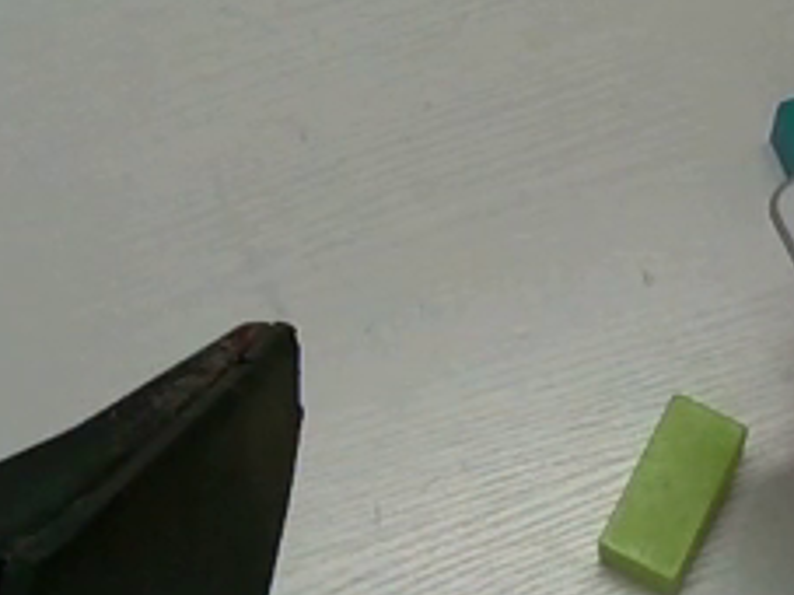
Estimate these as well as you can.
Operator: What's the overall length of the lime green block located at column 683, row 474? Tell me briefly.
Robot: It measures roughly 5.2cm.
